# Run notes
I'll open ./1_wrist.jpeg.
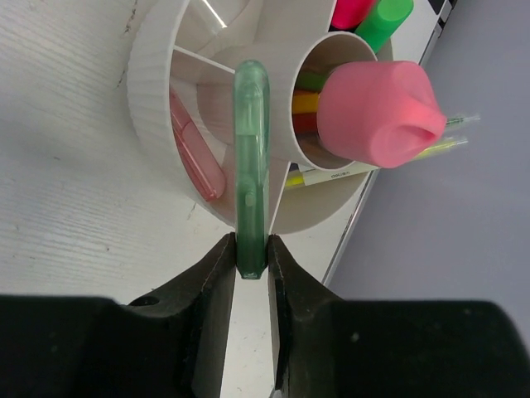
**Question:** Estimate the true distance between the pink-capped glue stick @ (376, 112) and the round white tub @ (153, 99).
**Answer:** roughly 94 millimeters

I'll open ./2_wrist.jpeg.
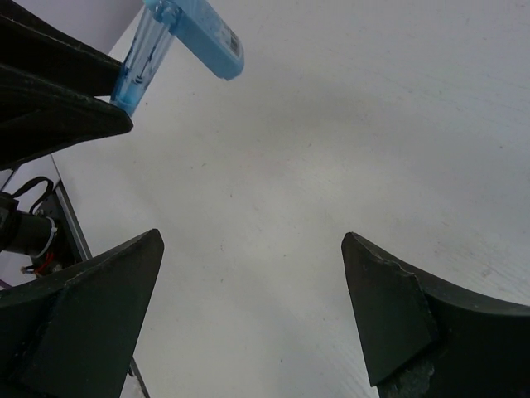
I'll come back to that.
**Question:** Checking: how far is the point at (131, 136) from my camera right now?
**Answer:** roughly 506 millimeters

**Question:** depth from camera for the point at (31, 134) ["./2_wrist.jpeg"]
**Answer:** roughly 160 millimeters

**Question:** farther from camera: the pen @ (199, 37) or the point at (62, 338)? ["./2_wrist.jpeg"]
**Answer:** the pen @ (199, 37)

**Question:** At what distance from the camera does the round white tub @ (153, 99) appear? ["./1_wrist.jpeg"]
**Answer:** roughly 142 millimeters

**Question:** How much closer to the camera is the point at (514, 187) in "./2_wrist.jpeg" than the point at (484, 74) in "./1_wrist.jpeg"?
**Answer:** 145 millimeters

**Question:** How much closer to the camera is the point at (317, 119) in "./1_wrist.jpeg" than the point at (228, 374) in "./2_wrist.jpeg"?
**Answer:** 136 millimeters

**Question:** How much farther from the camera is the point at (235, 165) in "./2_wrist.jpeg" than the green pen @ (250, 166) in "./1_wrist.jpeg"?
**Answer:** 252 millimeters

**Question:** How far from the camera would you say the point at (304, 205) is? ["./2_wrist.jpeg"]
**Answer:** roughly 303 millimeters

